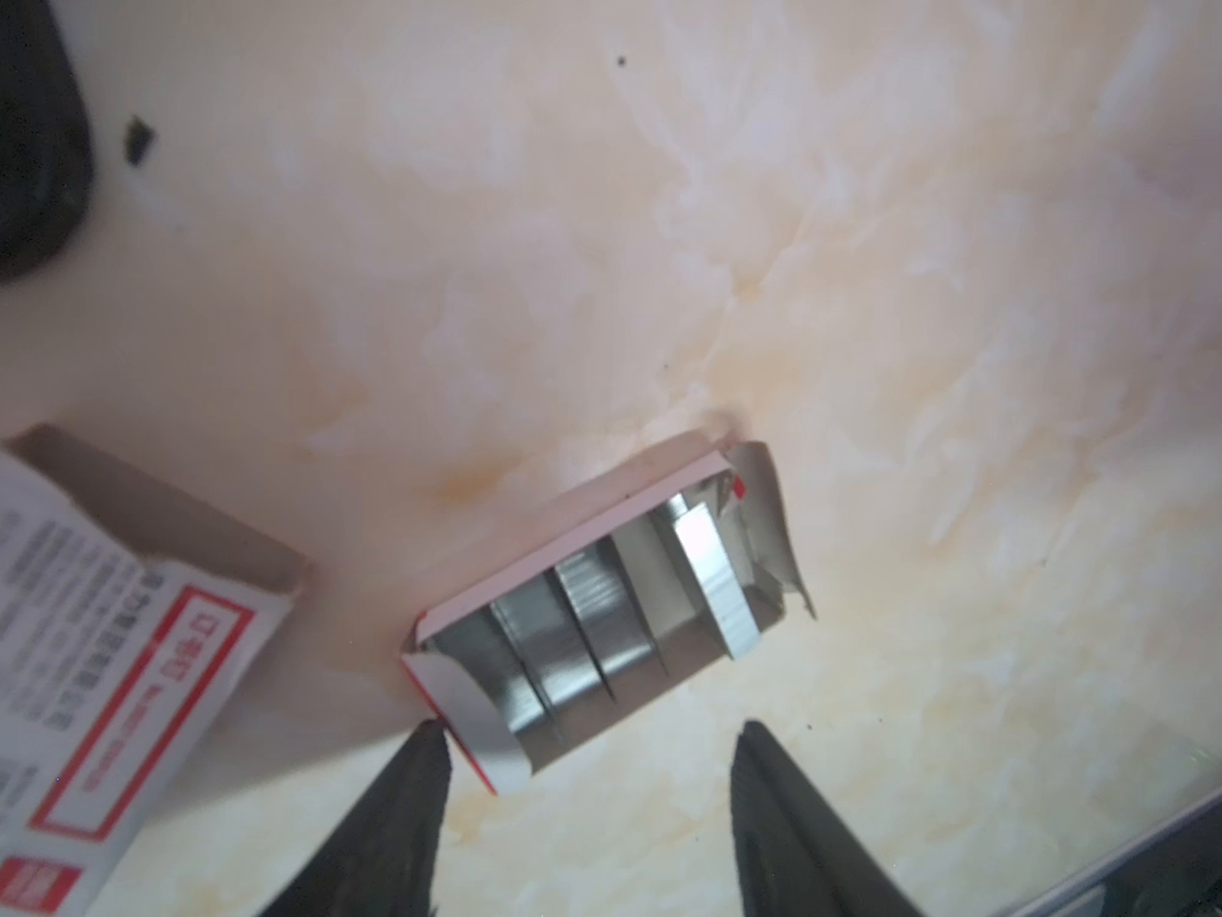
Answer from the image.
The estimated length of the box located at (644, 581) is 3 inches.
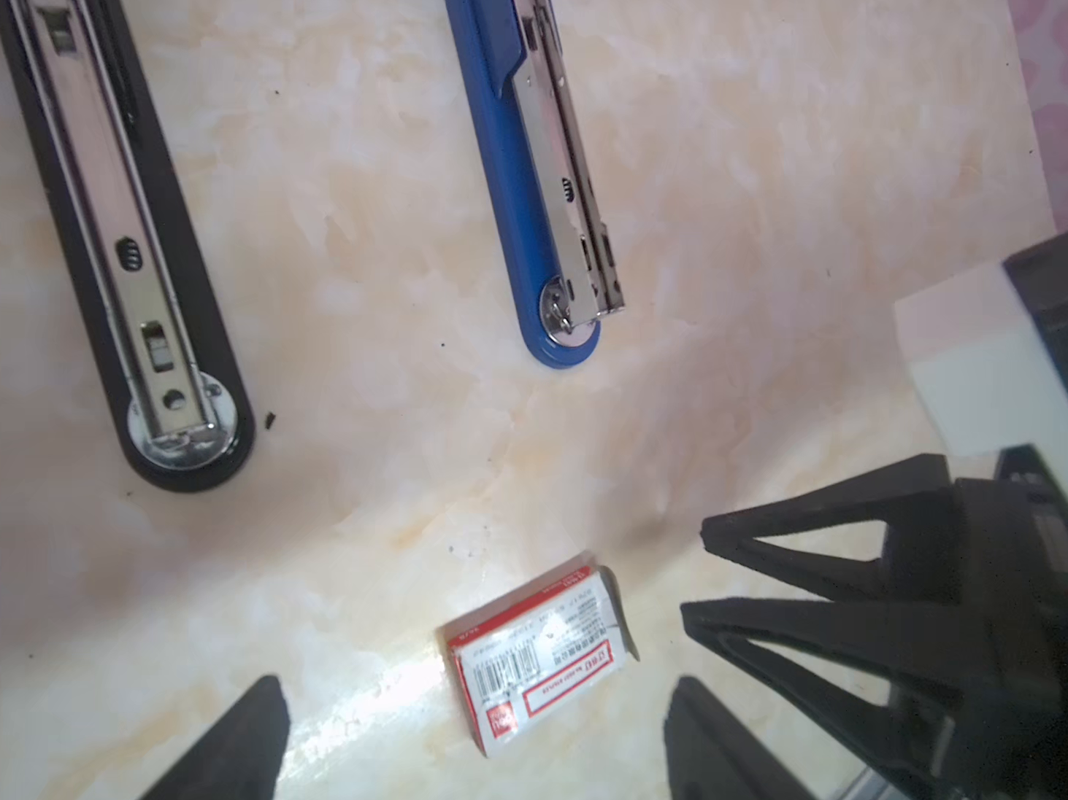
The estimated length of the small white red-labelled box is 3 inches.
